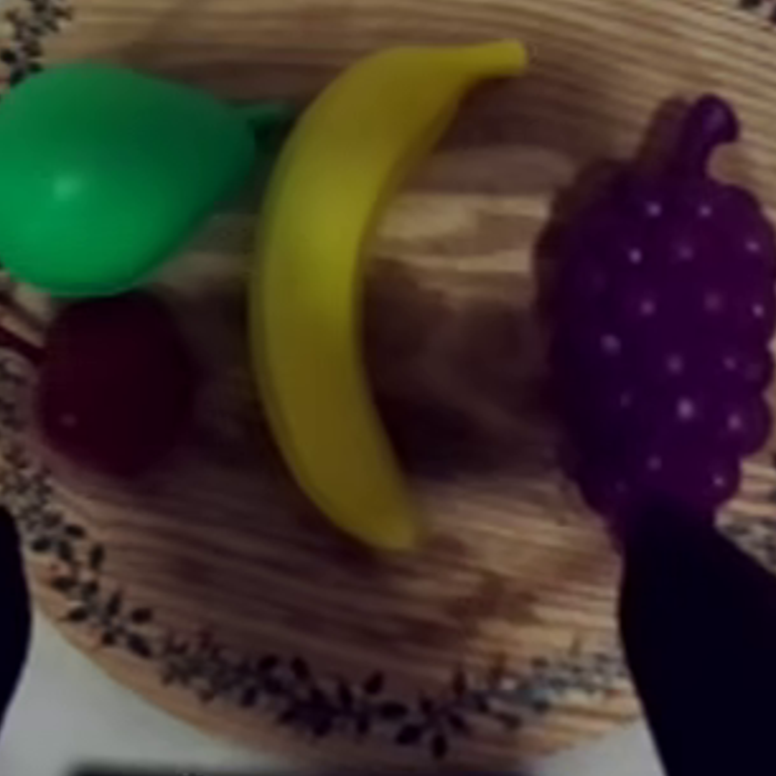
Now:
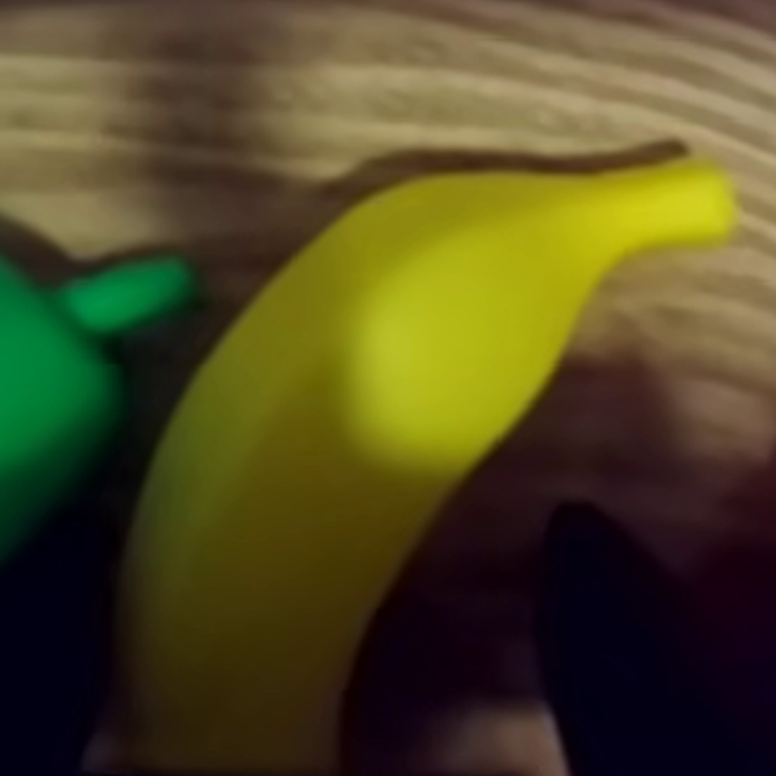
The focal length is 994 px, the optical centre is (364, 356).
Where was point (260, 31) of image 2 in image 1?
[319, 5]
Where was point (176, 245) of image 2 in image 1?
[284, 95]
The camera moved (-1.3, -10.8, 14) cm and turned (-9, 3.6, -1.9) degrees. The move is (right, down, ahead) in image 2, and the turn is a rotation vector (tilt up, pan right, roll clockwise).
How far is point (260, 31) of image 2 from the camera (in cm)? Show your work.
Match in image 1: (319, 5)
Lens distortion: too large to triangulate
Depth by eye ≈ 12.5 cm
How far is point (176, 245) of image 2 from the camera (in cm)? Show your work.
Match in image 1: (284, 95)
Lens distortion: small
Without the rotation = (284, 95) rotated by (9, -3.6, 1.9) degrees = (226, -87)
Disparity in y = -87 - 245 = -332 px
Pixels from centre = -87 - 356 = -443 px
Depth = (focal length * move down - pixels from centre * move ahead) / disparity = (994 * (-10.8) - (-443) * 14) / (-332) = (-10735.2 - (-6202)) / (-332) = -4533.2 / (-332) = 13.7 cm
